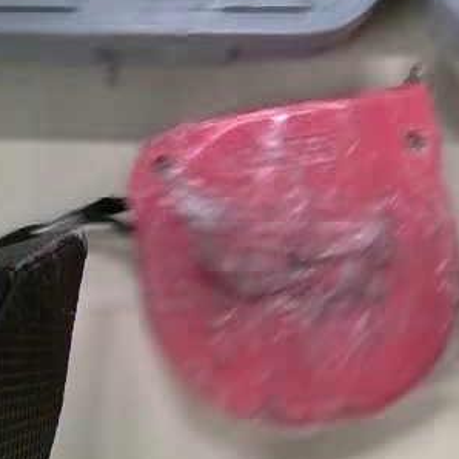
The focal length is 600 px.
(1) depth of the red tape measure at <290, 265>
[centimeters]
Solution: Roughly 10.6 cm
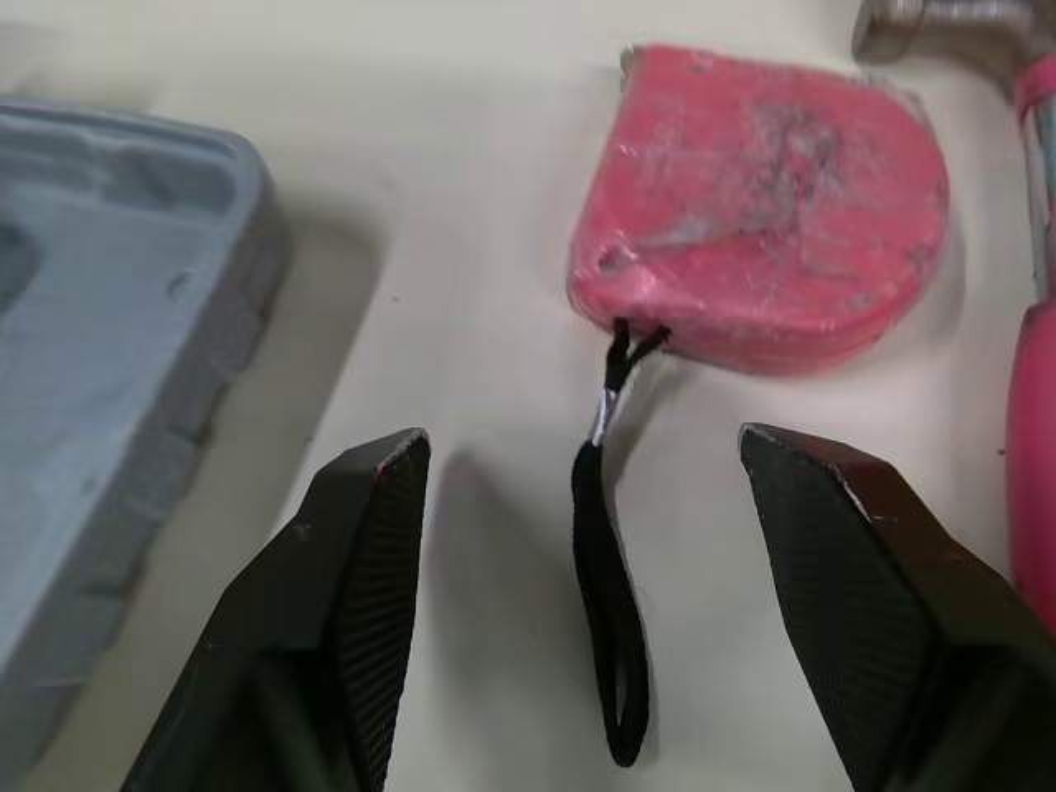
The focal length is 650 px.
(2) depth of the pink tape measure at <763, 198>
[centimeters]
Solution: Roughly 11.4 cm
